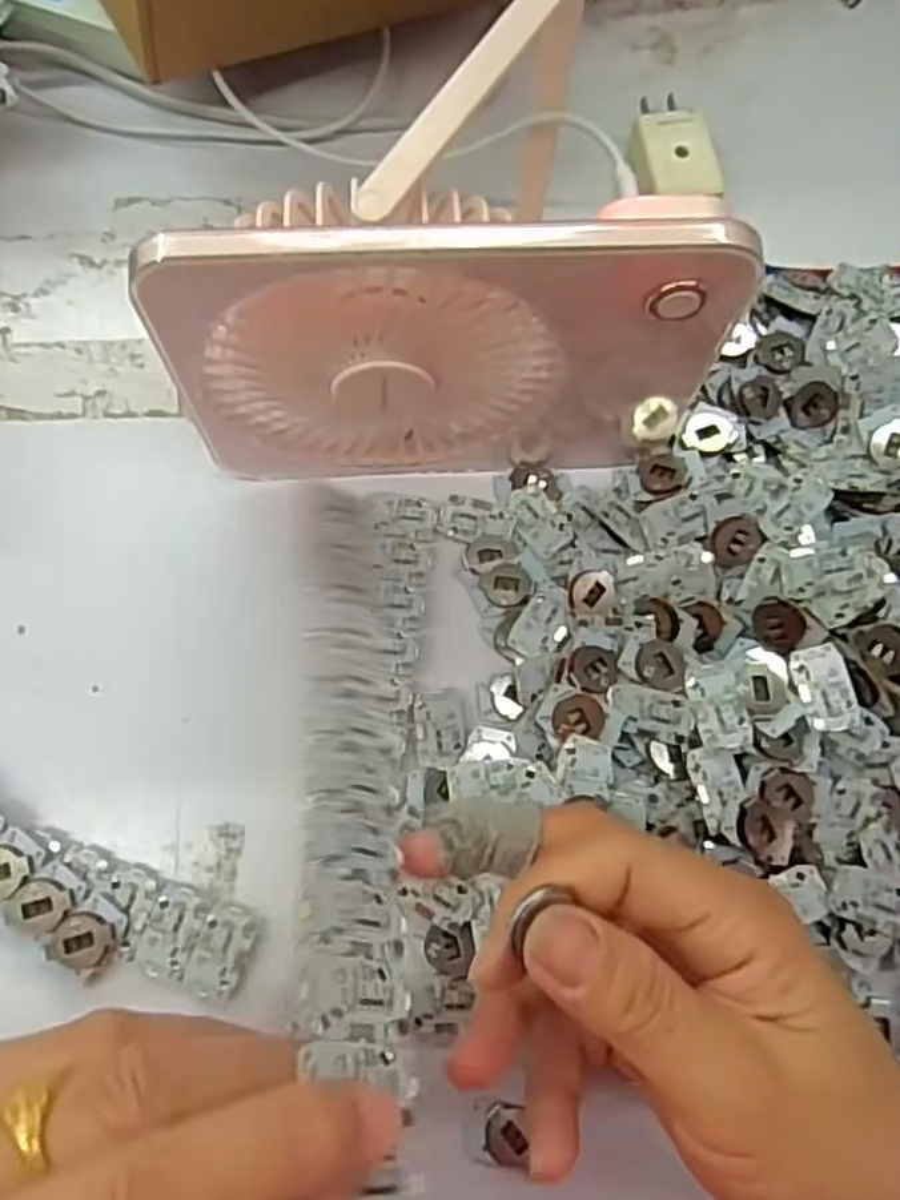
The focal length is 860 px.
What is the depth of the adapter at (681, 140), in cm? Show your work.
Endpoints: (671, 94), (671, 196)
Physical size ≈ 4.7 cm
Size in pixels = 196 − 94 = 102 px
Distance = focal length × physical size / size in pixels = 860 × 4.7 / 102 = 39.6 cm
